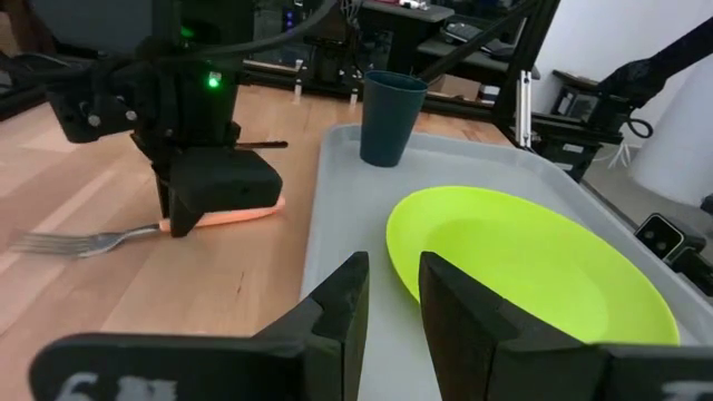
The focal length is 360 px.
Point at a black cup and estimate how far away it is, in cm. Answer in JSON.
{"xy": [394, 90], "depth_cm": 41.7}
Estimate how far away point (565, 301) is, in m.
0.320
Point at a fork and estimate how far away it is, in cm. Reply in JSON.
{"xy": [36, 243], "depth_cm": 27.1}
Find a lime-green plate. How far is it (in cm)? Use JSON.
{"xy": [520, 248], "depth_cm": 37.6}
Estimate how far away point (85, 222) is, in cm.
29.9
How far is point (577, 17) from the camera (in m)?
2.508
